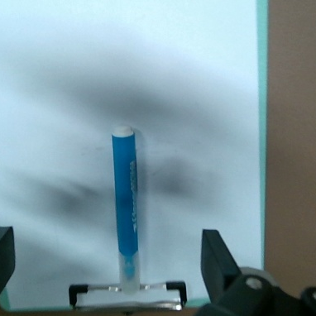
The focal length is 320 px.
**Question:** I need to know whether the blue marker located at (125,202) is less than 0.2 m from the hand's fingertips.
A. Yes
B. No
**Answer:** A

